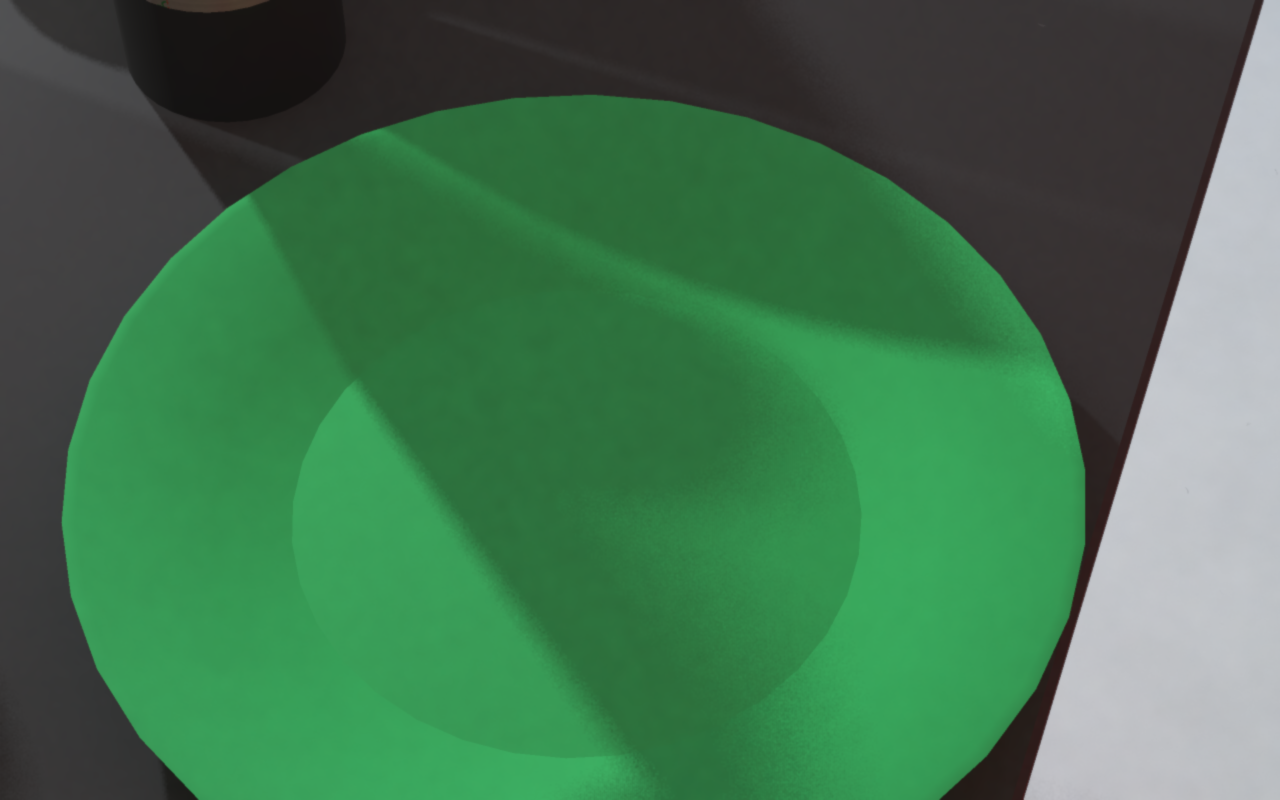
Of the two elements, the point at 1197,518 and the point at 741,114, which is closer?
the point at 741,114

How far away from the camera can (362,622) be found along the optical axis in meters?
0.562

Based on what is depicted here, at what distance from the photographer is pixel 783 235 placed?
621 mm

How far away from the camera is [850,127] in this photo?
662 mm

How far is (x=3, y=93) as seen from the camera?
0.668 meters

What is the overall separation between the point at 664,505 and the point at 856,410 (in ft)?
0.175

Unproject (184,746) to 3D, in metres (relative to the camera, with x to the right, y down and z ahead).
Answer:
(-0.096, 0.073, 0.522)

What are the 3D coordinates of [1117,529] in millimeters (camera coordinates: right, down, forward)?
(253, 69, 1319)

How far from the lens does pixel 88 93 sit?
2.193ft

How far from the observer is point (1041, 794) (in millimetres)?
1222

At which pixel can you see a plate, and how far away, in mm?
(574, 475), 587 mm

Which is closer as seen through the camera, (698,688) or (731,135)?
(698,688)

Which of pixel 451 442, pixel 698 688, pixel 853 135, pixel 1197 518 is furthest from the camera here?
pixel 1197 518

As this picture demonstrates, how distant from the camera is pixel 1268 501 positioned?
4.364ft

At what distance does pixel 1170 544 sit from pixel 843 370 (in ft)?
2.464

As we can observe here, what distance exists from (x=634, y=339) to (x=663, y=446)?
0.033 meters

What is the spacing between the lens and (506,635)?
0.560 m

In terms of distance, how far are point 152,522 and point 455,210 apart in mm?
117
